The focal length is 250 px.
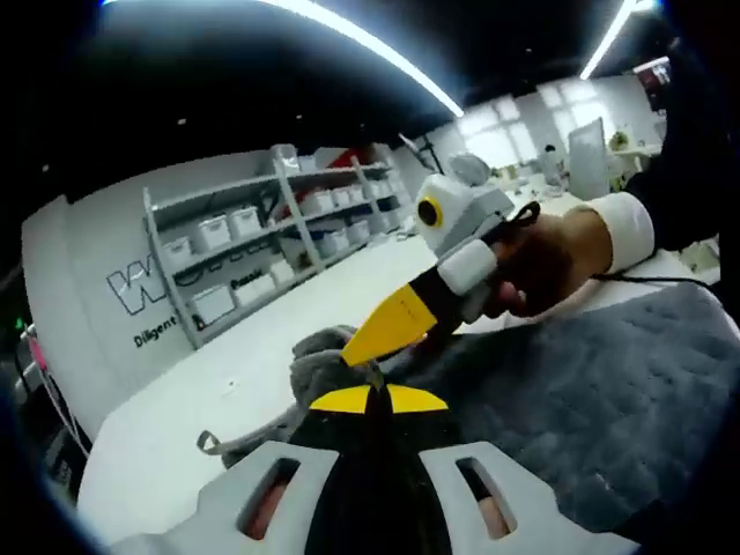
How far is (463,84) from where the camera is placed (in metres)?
3.49

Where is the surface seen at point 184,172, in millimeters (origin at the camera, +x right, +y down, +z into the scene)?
(-2246, -1233, 2051)

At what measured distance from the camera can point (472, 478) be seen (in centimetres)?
5.2

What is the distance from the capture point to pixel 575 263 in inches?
5.43

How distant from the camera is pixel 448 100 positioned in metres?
3.64

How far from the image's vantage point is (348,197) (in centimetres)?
340.9

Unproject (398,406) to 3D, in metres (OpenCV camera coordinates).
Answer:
(0.009, 0.051, 0.087)

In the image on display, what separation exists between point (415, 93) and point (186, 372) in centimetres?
472.2

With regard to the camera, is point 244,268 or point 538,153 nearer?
point 244,268

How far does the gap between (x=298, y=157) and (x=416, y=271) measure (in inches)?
116.90

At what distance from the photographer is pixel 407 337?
0.421ft

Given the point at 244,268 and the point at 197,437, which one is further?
the point at 244,268

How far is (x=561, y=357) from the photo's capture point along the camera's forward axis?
10.0 centimetres

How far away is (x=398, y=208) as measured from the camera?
15.476 ft

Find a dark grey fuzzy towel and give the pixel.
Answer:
[579, 394]

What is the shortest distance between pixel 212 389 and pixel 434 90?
14.755ft

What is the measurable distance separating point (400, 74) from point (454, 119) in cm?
286.4

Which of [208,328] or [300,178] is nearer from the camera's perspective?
[208,328]

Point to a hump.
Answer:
(315,352)

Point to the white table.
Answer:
(162, 450)
